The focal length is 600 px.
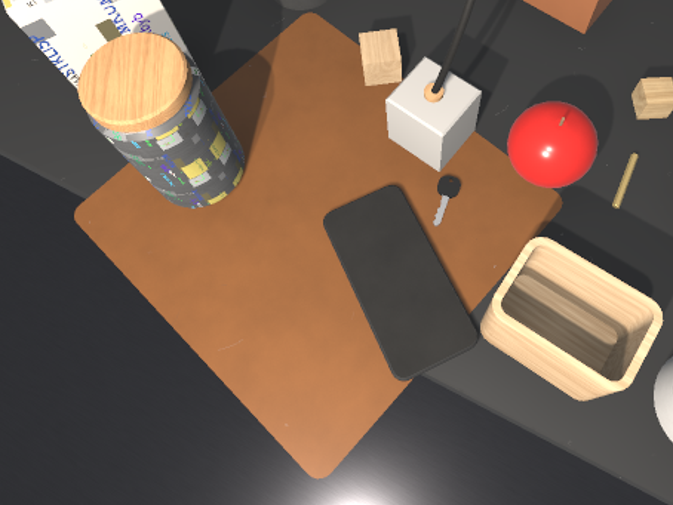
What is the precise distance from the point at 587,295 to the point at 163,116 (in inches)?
13.47

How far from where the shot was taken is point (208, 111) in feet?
1.522

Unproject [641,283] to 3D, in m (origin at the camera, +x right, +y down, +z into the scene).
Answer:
(0.255, 0.027, 0.492)

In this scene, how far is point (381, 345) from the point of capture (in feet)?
1.626

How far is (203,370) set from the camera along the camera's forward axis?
4.396ft

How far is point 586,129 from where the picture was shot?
47.1cm

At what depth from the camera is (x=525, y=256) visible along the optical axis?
426mm

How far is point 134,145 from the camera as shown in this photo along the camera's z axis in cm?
44.2

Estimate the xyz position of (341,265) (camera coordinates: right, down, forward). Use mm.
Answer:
(5, 11, 529)

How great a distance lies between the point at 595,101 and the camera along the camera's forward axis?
54.8 cm

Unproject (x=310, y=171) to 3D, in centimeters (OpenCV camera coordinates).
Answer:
(-2.4, -7.6, 56.0)

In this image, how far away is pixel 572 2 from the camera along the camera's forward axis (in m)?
0.545

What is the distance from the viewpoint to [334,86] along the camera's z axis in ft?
1.922
